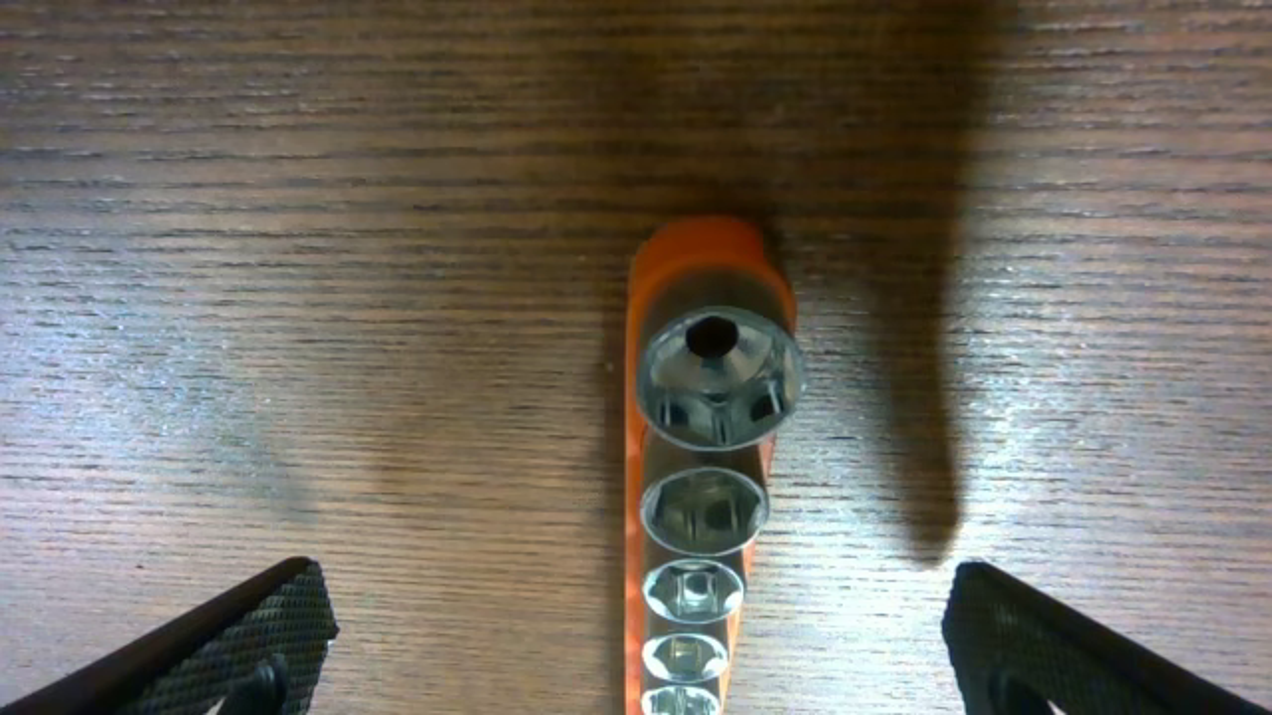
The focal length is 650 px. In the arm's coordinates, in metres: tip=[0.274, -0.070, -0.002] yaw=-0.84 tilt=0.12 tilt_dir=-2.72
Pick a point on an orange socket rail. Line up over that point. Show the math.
Orange socket rail: pixel (690, 247)
Going straight down, the gripper lands at: (628, 591)
Gap right in the image ≈ 0.006 m
Gap up in the image ≈ 0.053 m
Image right, in the arm's axes = (cos(yaw), sin(yaw)) = (cos(-0.84), sin(-0.84)) = (0.667, -0.745)
Image up, in the arm's axes = (-sin(yaw), cos(yaw)) = (0.745, 0.667)
Move = gap right × image right + gap up × image up = 0.006 × (0.667, -0.745) + 0.053 × (0.745, 0.667) = (0.043, 0.031) m
Goal = tip + move = (0.274, -0.070) + (0.043, 0.031) = (0.317, -0.039) m
Distance to move = √(0.043² + 0.031²) = 0.053 m
Lined up to begin with (within 0.02 m)? 0.053 ≥ 0.02, so no
